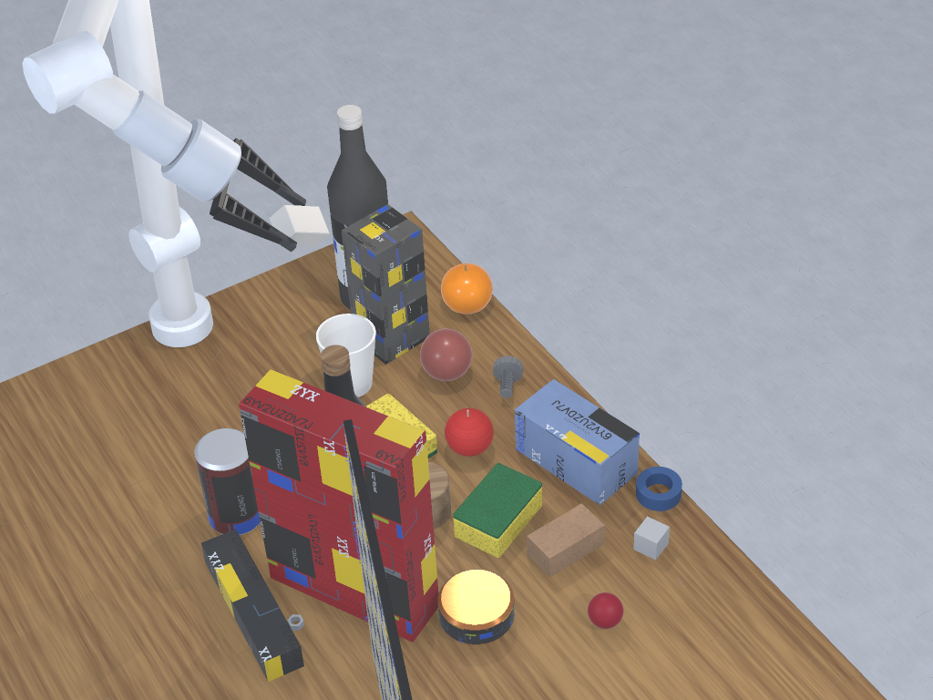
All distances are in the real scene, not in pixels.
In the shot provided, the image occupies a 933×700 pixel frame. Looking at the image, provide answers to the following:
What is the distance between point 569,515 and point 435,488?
0.16m

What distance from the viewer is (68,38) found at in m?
1.76

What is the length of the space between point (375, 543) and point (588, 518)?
57.8cm

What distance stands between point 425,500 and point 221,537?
0.988 feet

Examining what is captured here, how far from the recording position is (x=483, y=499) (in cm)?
203.6

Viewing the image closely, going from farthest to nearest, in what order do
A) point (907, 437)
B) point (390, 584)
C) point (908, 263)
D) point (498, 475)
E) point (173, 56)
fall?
point (173, 56) > point (908, 263) > point (907, 437) > point (498, 475) > point (390, 584)

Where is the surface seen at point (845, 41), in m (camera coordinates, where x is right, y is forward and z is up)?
(0.913, 4.218, 0.744)

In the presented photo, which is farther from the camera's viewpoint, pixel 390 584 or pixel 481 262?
pixel 481 262

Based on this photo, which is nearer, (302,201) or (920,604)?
(302,201)

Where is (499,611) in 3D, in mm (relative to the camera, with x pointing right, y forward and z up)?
(37, 1924, -287)

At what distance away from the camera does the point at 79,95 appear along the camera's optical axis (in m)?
1.76

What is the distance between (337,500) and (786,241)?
206.1 centimetres

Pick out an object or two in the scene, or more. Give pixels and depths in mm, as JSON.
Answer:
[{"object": "box", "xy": [388, 280], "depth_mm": 2177}]

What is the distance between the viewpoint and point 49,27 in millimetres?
4397

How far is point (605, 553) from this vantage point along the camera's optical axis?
202.2 cm

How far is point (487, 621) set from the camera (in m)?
1.92

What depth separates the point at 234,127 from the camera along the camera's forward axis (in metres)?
4.06

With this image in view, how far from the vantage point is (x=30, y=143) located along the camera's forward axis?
404.7cm
